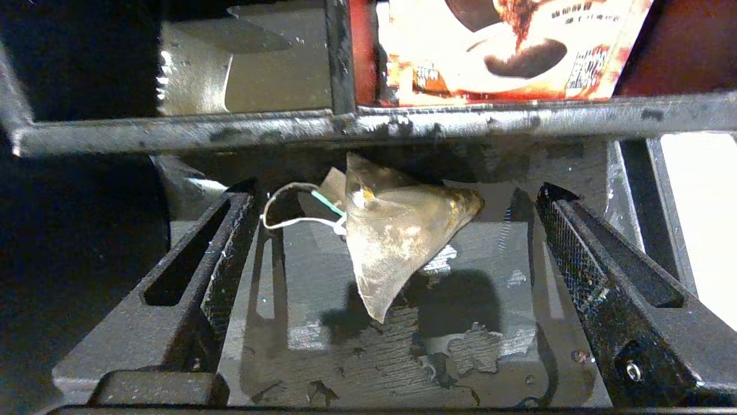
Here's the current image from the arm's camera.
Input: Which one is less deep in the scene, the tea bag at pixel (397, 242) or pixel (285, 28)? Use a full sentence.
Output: Comparing how far the tea bag at pixel (397, 242) and pixel (285, 28) are from the camera, the nearer is the tea bag at pixel (397, 242).
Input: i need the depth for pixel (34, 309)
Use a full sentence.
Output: From the lens, pixel (34, 309) is about 0.102 meters away.
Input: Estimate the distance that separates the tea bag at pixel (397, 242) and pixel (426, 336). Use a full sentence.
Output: The tea bag at pixel (397, 242) and pixel (426, 336) sit about 0.048 meters from each other.
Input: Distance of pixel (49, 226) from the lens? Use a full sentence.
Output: From the viewpoint of this photo, pixel (49, 226) is 0.103 meters away.
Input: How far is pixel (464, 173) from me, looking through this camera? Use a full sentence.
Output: Pixel (464, 173) lies at roughly 0.135 meters from the camera.
